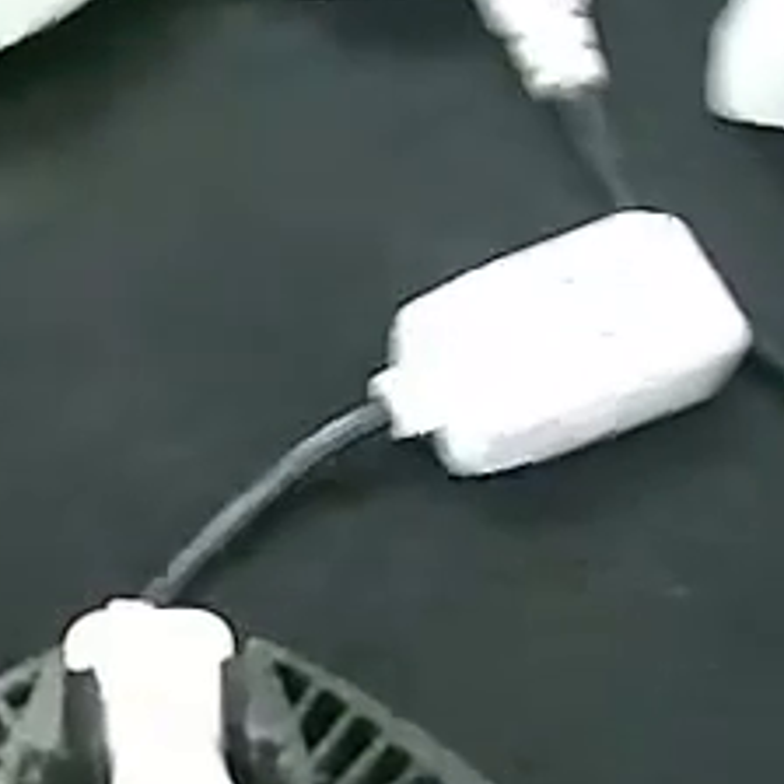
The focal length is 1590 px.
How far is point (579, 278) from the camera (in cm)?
26.4
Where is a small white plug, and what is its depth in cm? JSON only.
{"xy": [596, 334], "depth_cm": 25.9}
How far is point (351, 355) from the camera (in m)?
0.280
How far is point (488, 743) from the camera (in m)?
0.248
